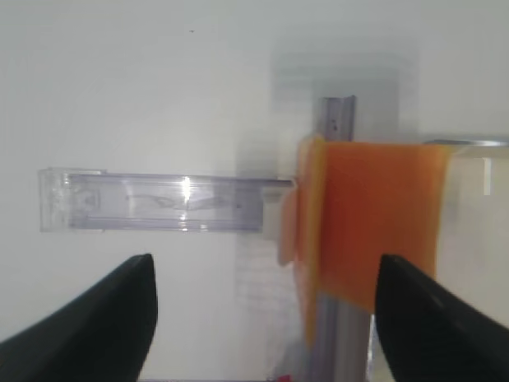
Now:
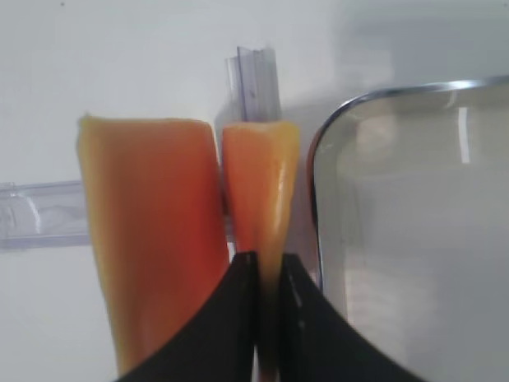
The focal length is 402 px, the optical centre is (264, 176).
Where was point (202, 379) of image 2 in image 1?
on the gripper
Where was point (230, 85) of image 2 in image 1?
[318, 117]
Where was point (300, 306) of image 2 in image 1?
on the gripper
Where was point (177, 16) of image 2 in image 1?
[286, 60]
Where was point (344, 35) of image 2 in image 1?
[407, 96]
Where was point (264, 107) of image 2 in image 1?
[342, 137]
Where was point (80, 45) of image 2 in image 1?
[199, 66]
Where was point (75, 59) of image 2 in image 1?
[191, 76]
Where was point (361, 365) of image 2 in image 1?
on the gripper
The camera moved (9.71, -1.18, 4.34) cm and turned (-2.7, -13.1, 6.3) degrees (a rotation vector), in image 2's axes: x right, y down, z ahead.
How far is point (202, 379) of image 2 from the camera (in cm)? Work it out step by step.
Match in image 1: it moves with the camera, so can't triangulate
Estimated depth ≈ 6.0 cm
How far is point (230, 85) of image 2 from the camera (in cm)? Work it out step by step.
Match in image 1: (318, 117)
Lens distortion: small
With the camera's turn undone = (318, 117) rotated by (2.7, 13.1, -6.3) degrees = (408, 82)
Disparity in x = 408 - 230 = 178 px
Pixels from centre = 408 - 264 = 144 px
Depth = (focal length · move right - pixels from centre · move ahead) / disparity = (402 · 9.71 - 144 · 4.34) / 178 = (3903.42 - 624.96) / 178 = 3278.46 / 178 = 18.4 cm
